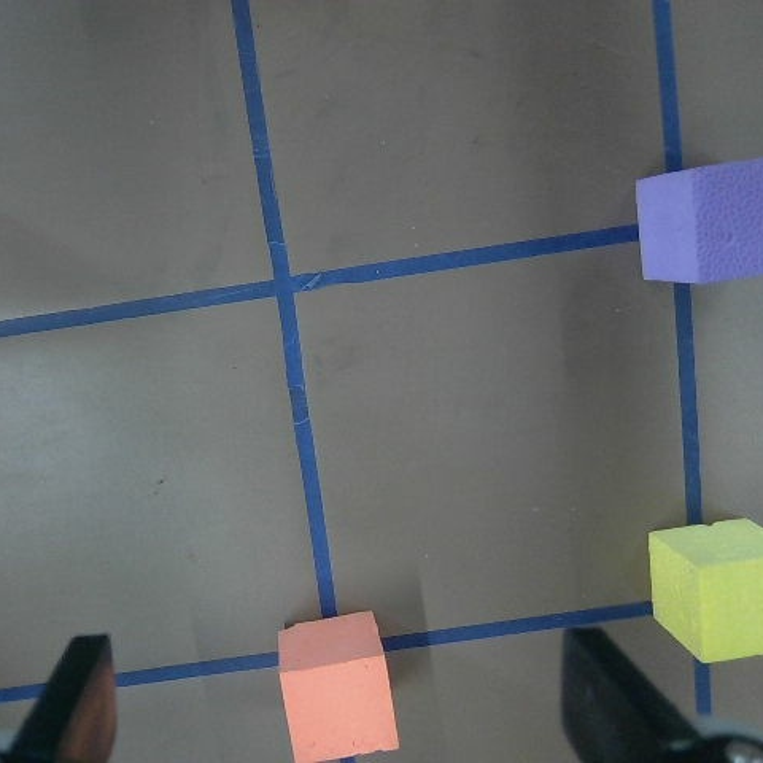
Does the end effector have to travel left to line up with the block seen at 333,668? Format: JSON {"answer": false}
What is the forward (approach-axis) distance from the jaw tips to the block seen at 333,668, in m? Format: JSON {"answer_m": 0.234}
